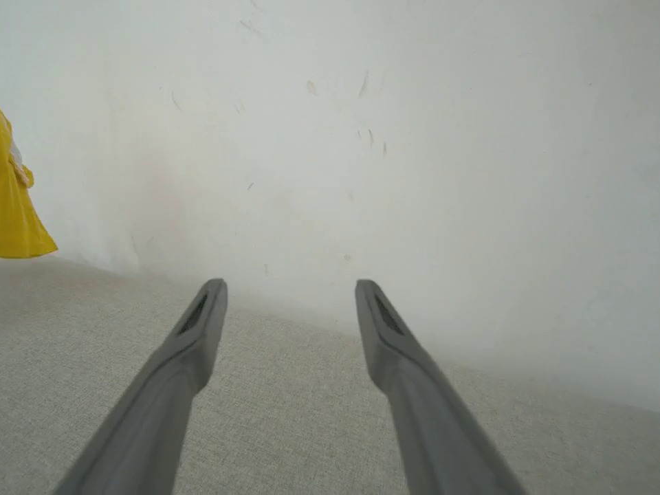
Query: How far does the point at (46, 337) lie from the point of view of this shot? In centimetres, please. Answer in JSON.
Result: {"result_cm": 29.3}
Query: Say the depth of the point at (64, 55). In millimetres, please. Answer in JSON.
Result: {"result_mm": 480}
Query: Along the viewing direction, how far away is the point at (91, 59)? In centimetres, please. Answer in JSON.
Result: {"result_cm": 47.0}
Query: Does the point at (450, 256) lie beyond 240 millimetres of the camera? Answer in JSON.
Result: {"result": true}
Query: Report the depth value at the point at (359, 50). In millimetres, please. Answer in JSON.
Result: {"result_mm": 376}
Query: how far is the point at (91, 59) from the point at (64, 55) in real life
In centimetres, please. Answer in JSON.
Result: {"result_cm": 5.8}
